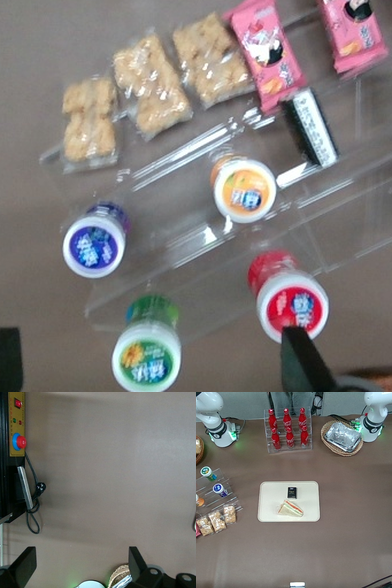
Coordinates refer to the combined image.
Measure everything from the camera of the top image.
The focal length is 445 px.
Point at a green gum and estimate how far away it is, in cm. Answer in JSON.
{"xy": [146, 355], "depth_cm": 35.5}
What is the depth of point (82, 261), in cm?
40.7
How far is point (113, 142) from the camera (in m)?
0.508
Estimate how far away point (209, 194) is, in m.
0.569
